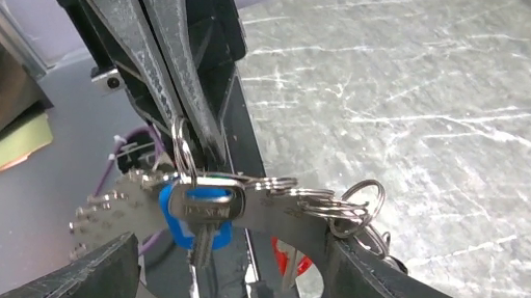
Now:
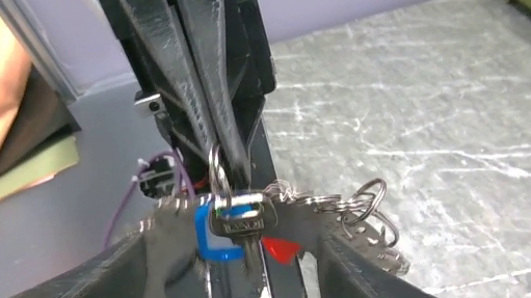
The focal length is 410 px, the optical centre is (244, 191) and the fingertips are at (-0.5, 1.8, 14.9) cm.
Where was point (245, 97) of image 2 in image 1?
[214, 65]
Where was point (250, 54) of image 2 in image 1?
[216, 16]
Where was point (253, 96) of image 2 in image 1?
[222, 63]
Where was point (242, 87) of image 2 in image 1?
[209, 54]
